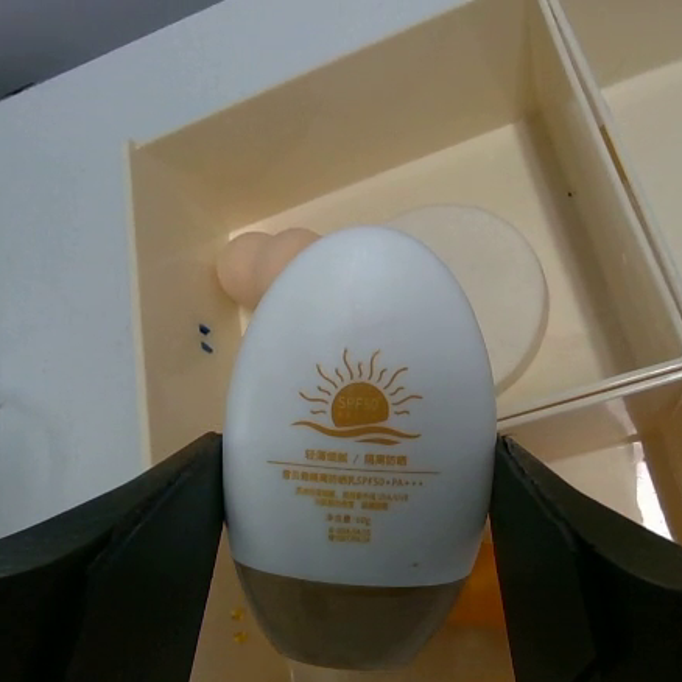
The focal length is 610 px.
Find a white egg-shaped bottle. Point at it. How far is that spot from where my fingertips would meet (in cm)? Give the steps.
Where the fingertips would meet: pixel (359, 451), depth ≈ 14.9 cm
White egg-shaped bottle: pixel (358, 450), depth ≈ 12.5 cm
Ahead = object depth - fingertip depth = 12.5 - 14.9 = -2.4 cm
Right of the fingertips ≈ 0.1 cm
Down from the fingertips ≈ -0.3 cm
Distance = √(ahead² + right² + down²) = √((-2.4)² + 0.1² + (-0.3)²) = 2.4 cm
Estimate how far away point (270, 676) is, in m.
0.222
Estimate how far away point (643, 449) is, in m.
0.217
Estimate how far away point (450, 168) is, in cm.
27.4
